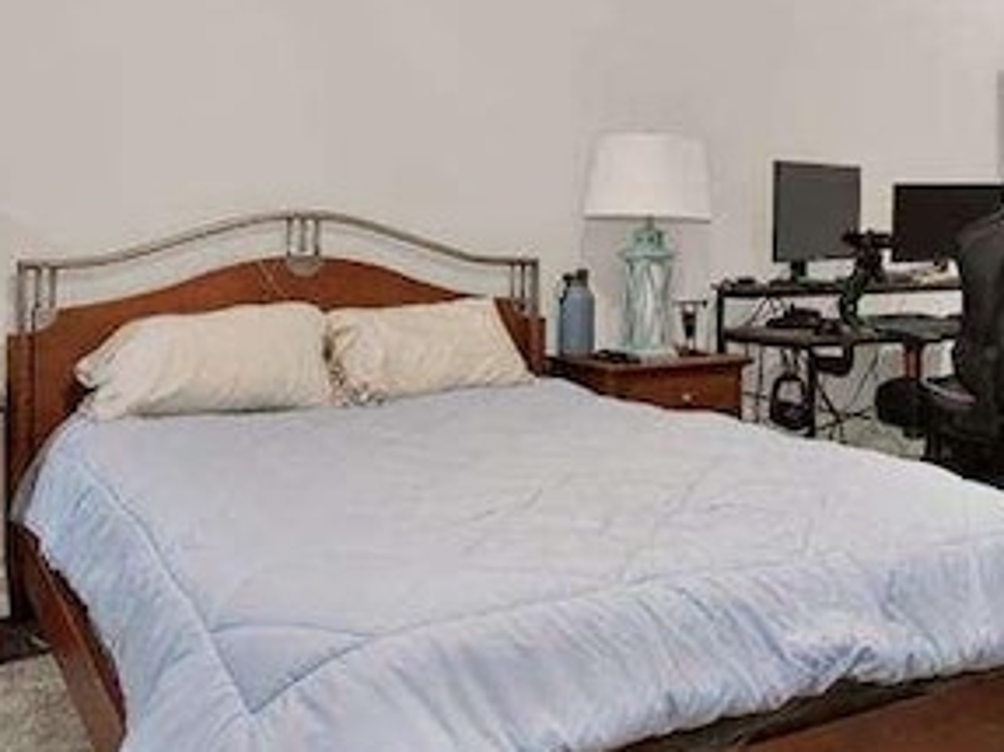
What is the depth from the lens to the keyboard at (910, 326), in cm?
426.0
